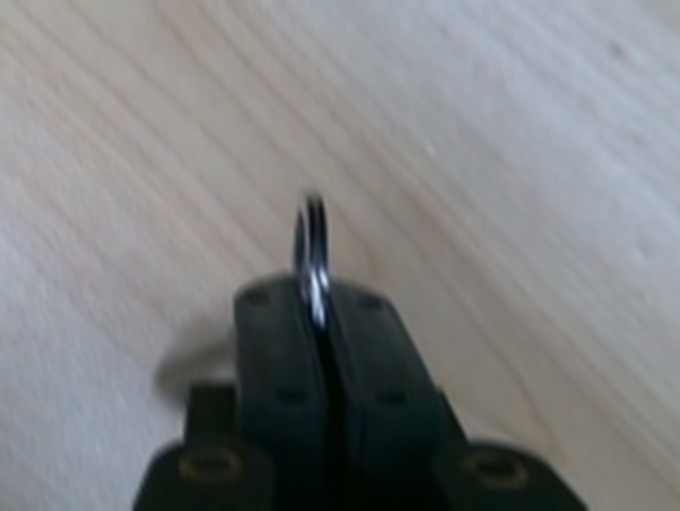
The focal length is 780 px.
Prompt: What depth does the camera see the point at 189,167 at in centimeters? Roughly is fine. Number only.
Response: 15

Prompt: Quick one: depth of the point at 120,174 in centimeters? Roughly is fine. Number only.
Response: 15

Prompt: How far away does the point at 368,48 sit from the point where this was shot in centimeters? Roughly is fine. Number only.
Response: 15

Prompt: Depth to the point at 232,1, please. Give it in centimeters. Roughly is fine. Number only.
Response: 15

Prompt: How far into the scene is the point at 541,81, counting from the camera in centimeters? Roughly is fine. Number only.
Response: 15

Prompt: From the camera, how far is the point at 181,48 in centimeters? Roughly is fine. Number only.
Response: 15

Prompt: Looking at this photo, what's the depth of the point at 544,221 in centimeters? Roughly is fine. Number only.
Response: 16

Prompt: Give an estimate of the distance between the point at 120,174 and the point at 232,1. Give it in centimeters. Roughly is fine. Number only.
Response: 4

